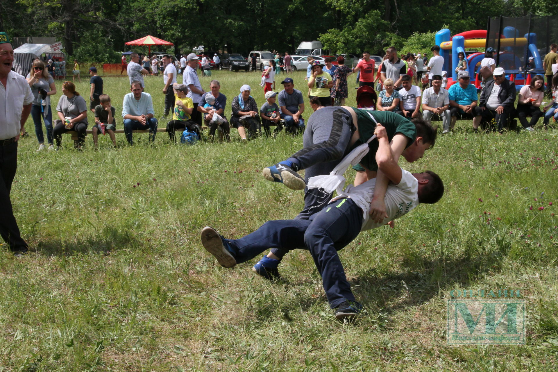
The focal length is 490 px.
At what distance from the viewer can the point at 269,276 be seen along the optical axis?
4090 mm

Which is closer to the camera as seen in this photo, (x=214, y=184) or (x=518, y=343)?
(x=518, y=343)

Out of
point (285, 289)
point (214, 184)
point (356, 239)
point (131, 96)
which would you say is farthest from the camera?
point (131, 96)

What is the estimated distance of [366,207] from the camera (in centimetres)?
348

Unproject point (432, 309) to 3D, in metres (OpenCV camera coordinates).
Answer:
(1.13, 0.91, 3.62)

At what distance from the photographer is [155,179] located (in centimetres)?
666

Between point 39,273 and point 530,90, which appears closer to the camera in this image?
point 39,273

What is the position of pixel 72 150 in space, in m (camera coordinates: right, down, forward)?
(-3.69, -0.63, 8.76)

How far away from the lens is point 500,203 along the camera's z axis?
5.22 meters

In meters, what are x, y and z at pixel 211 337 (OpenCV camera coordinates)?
(-0.46, 1.03, 3.33)

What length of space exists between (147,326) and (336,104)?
10358 millimetres

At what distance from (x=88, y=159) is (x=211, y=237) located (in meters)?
5.43

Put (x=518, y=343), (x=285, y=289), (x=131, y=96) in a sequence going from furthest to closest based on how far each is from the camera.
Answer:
(x=131, y=96) → (x=285, y=289) → (x=518, y=343)

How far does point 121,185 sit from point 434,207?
3.97m

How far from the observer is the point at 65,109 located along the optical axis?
9320mm

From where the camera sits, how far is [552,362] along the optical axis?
9.47 feet

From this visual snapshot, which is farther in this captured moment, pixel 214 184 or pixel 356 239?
pixel 214 184

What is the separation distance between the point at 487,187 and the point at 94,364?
4807 millimetres

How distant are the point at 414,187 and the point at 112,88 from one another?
70.2 feet

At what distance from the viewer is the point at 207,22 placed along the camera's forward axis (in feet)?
149

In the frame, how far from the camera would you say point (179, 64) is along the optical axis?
35344mm

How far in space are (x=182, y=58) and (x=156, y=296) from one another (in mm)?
27988

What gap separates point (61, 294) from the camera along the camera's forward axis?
3.90 metres
